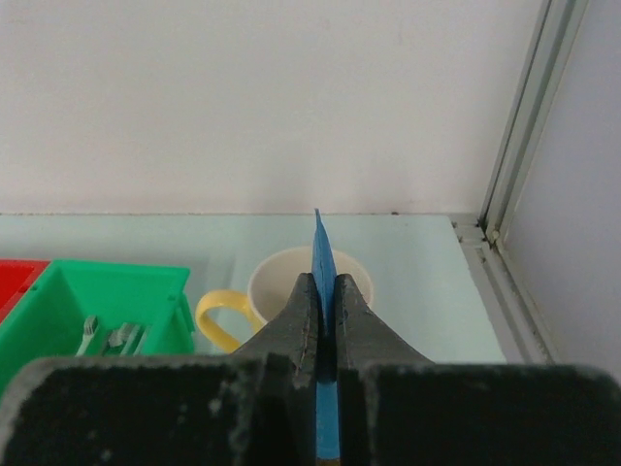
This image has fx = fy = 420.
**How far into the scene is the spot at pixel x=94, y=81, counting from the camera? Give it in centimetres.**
The depth is 47 cm.

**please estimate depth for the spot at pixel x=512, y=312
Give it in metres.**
Estimated at 0.44 m.

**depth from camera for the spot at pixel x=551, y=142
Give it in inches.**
Roughly 17 in from the viewpoint.

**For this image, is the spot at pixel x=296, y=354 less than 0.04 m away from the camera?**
no

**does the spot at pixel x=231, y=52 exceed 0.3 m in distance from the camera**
yes

